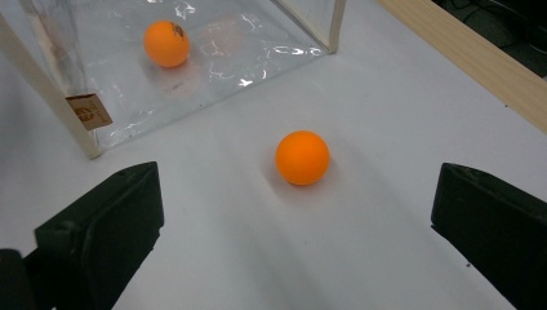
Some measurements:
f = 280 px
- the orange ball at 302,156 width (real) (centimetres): 3.7
